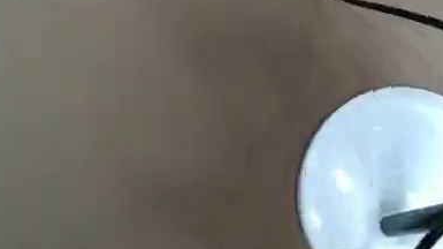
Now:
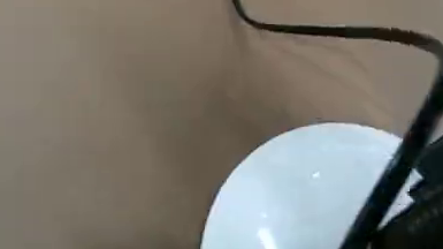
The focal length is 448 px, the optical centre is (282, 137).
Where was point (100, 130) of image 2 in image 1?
[218, 87]
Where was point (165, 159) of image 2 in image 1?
[270, 112]
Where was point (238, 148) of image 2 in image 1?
[326, 103]
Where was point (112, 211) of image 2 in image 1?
[234, 152]
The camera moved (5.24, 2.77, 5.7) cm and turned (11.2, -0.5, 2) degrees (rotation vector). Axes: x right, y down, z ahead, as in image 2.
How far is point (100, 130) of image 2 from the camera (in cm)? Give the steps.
In image 1: (218, 87)
Lens distortion: small
Without the rotation = (218, 87) rotated by (-11.2, 0.5, -2) degrees = (222, 177)
Disparity in x = 222 - 100 = 122 px
Pixels from centre = 222 - 282 = -60 px
Depth = (focal length * move right - pixels from centre * move ahead) / disparity = (448 * 5.24 - (-60) * 5.7) / 122 = (2347.52 - (-342)) / 122 = 2689.52 / 122 = 22.0 cm
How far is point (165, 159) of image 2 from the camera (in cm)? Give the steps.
In image 1: (270, 112)
Lens distortion: small
Without the rotation = (270, 112) rotated by (-11.2, 0.5, -2) degrees = (275, 200)
Disparity in x = 275 - 165 = 110 px
Pixels from centre = 275 - 282 = -7 px
Depth = (focal length * move right - pixels from centre * move ahead) / disparity = (448 * 5.24 - (-7) * 5.7) / 110 = (2347.52 - (-39.9)) / 110 = 2387.42 / 110 = 21.7 cm
